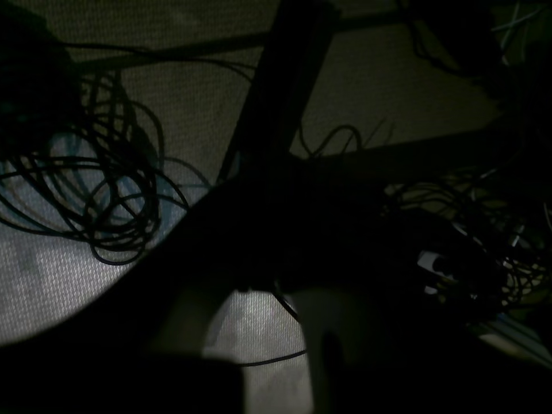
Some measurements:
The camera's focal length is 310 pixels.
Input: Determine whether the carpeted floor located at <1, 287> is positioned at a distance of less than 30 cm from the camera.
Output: nope
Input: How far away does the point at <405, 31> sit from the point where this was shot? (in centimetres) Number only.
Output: 71.2
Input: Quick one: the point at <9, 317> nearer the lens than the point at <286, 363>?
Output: yep
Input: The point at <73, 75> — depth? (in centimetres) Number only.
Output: 54.8
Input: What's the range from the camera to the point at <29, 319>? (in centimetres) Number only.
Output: 60.9
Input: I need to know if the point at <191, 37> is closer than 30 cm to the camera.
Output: nope
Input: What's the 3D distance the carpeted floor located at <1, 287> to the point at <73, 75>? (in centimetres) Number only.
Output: 42.3
